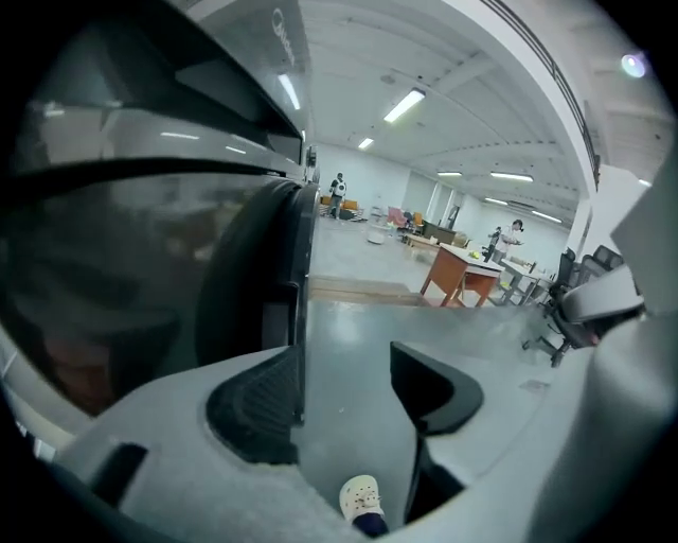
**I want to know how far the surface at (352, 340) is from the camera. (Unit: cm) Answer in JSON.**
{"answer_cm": 82.7}

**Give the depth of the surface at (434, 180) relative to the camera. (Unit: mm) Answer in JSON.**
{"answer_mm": 5754}

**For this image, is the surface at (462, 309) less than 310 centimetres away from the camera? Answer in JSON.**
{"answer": true}

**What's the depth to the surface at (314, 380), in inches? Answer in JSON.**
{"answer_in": 23.7}

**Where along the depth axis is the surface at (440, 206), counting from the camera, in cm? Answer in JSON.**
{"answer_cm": 611.3}

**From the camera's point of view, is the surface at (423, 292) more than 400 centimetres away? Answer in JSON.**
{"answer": false}

